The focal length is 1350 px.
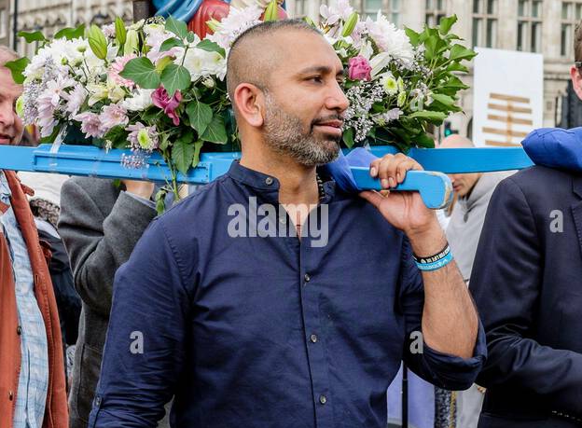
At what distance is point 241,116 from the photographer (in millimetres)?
3229

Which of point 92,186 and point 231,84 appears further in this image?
point 92,186

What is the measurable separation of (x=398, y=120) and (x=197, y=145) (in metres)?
0.59

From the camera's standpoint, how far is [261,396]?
309 centimetres

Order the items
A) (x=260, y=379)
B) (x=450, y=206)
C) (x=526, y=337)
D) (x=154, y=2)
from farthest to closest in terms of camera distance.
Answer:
(x=450, y=206), (x=154, y=2), (x=526, y=337), (x=260, y=379)

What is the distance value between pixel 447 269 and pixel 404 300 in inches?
7.5

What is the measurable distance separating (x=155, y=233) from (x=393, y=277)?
0.58 meters

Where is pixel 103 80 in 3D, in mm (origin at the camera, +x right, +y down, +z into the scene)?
(-566, -403, 4111)

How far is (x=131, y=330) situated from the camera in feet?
10.1

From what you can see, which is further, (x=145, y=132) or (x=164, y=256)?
(x=145, y=132)

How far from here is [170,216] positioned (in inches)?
125

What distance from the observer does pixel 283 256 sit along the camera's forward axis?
10.4ft

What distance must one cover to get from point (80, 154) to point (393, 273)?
124 cm

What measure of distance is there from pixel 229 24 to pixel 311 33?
0.75 meters

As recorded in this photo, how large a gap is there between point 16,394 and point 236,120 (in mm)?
1163

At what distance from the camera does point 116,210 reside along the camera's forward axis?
15.2 ft

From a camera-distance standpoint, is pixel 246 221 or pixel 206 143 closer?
pixel 246 221

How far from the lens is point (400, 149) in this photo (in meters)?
3.96

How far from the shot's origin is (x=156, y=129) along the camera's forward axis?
3.94m

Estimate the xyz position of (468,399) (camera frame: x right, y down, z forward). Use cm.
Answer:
(111, 116, 845)

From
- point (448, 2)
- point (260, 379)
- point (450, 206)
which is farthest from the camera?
point (448, 2)

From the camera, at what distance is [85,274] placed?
4.76 metres

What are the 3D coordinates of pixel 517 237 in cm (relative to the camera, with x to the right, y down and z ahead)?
(61, 6, 367)
